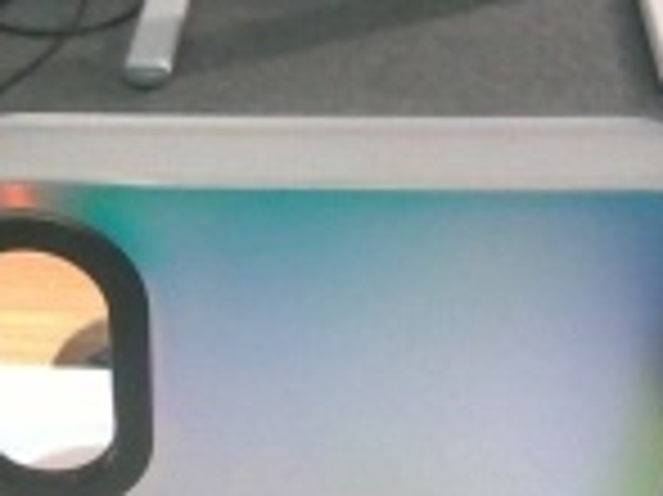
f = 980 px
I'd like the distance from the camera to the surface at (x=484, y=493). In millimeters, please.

Roughly 84 millimeters

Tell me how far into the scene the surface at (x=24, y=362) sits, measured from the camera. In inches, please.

Roughly 12.7 inches

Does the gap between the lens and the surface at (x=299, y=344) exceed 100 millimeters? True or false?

False

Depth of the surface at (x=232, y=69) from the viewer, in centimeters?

Roughly 146.8 centimeters

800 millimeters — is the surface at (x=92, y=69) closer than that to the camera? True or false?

False

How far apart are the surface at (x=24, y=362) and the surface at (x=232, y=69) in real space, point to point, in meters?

Roughly 1.188 meters

